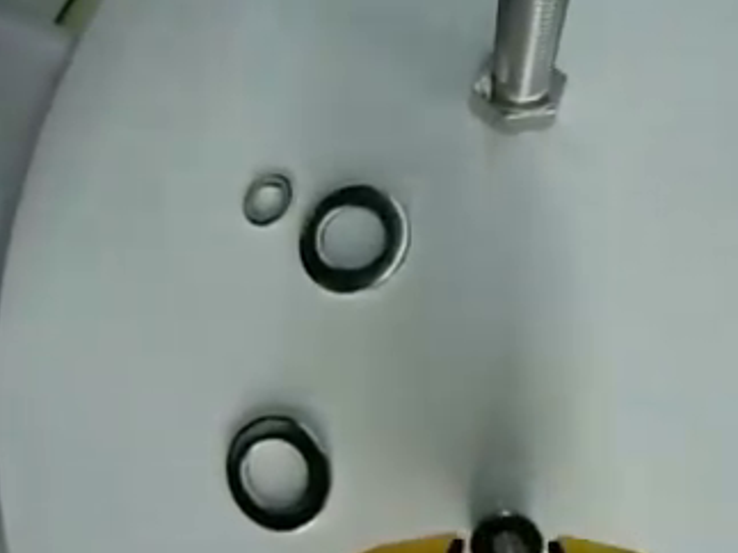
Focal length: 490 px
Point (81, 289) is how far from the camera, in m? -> 0.177 metres.
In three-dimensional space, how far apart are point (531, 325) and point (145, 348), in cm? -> 13.2 centimetres.
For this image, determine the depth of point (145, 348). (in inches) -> 6.3 inches.
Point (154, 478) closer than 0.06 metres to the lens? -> No.
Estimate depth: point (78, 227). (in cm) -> 18.7 centimetres.
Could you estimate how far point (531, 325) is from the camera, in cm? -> 13.6 centimetres.
